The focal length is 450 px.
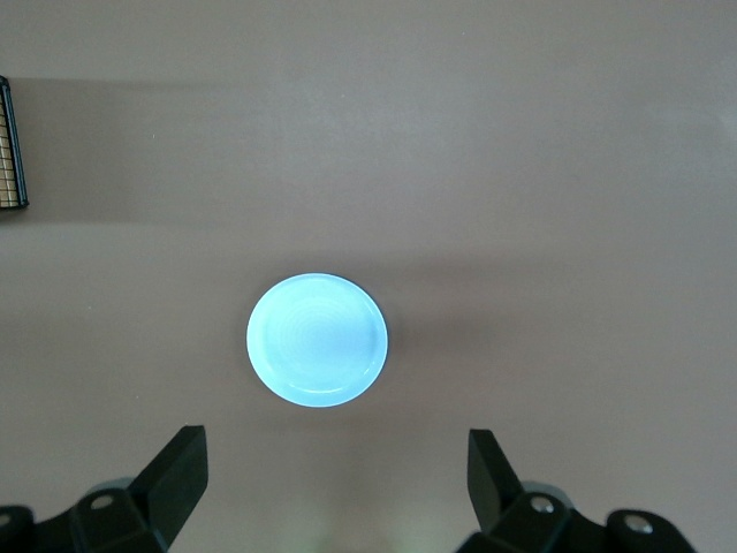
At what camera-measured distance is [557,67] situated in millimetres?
532

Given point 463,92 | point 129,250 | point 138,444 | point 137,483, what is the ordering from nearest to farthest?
point 137,483, point 463,92, point 129,250, point 138,444

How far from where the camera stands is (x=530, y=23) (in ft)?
1.716

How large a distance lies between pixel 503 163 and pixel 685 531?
0.607 metres

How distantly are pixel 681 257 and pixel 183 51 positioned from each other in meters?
0.678

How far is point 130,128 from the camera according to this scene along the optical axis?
0.551 meters

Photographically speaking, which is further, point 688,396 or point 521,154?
point 688,396

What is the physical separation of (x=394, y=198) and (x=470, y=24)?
0.222 metres

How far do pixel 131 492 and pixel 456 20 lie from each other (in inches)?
22.41

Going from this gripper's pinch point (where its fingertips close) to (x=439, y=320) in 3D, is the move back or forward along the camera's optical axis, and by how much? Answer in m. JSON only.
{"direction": "forward", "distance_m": 0.433}

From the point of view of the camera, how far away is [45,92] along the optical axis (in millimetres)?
543

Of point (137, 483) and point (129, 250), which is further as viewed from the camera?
point (129, 250)

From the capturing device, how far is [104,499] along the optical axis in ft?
0.351

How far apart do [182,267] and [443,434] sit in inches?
16.73

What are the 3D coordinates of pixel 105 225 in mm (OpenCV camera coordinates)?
(-347, -69, 576)

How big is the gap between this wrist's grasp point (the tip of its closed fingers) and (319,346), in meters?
0.446

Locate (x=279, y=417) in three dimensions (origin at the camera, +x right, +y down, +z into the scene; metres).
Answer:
(-0.130, 0.196, 0.626)

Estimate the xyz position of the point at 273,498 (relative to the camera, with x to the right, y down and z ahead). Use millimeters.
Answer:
(-144, 323, 651)

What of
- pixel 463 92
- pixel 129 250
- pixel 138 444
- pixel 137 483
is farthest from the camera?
pixel 138 444

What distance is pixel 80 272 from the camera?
0.588 m

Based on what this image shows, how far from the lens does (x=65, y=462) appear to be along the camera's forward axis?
0.642 meters

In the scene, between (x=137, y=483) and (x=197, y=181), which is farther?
(x=197, y=181)

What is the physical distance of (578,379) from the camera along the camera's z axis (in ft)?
2.002

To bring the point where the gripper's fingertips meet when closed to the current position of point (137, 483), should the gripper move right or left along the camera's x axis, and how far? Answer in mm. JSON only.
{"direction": "left", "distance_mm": 51}

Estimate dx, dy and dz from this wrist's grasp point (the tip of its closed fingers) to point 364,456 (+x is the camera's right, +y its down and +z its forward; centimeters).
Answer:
(0.1, 19.6, 47.3)

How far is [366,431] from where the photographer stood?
62.9cm

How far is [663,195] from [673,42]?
18.0cm
